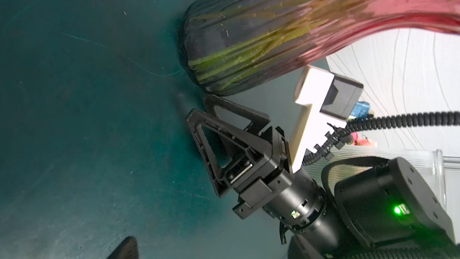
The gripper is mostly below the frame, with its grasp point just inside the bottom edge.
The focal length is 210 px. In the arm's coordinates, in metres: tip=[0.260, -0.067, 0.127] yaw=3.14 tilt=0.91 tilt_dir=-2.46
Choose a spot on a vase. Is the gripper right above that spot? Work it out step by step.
Vase: pixel (273, 28)
Where the gripper would land: (115, 201)
Gap right in the picture ~ 0.085 m
Gap up in the picture ~ 0.131 m
Picture right, in the arm's axes = (cos(yaw), sin(yaw)) = (cos(3.14), sin(3.14)) = (-1.000, 0.002)
Picture up, in the arm's axes = (-sin(yaw), cos(yaw)) = (-0.002, -1.000)
Move = gap right * picture right + gap up * picture up = 0.085 * (-1.000, 0.002) + 0.131 * (-0.002, -1.000) = (-0.085, -0.131) m
Target = tip + move = (0.260, -0.067) + (-0.085, -0.131) = (0.175, -0.198) m
Length of the move = sqrt((-0.085)**2 + (-0.131)**2) = 0.156 m
Lined up (within 0.02 m)? 0.156 >= 0.02, so no
